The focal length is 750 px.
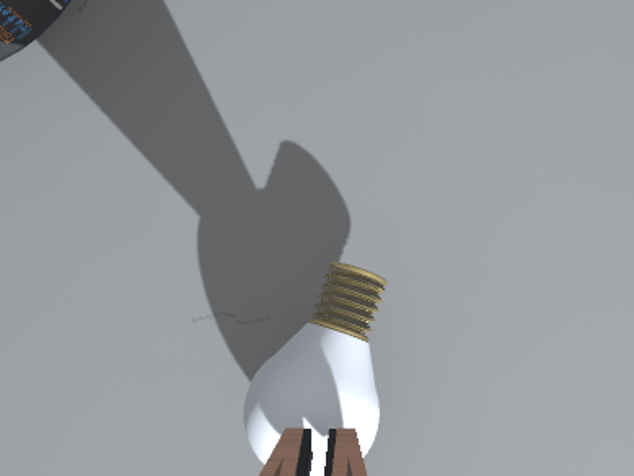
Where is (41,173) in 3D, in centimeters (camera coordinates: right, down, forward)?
(-6.4, -1.5, 18.0)

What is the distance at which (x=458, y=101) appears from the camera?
0.16 m

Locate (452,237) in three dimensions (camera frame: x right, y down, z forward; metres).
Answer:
(0.027, 0.000, 0.151)

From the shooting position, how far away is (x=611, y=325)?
13.9 centimetres

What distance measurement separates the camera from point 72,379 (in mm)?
164

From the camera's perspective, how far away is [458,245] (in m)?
0.15

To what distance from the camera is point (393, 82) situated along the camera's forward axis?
6.43 inches

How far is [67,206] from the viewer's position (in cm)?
17.6

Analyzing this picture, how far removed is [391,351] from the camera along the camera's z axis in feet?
0.49

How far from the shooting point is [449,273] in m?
0.15
